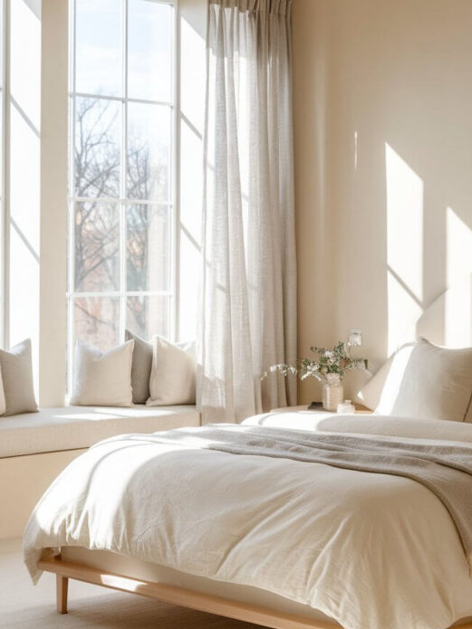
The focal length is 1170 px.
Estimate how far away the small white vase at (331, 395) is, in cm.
660.5
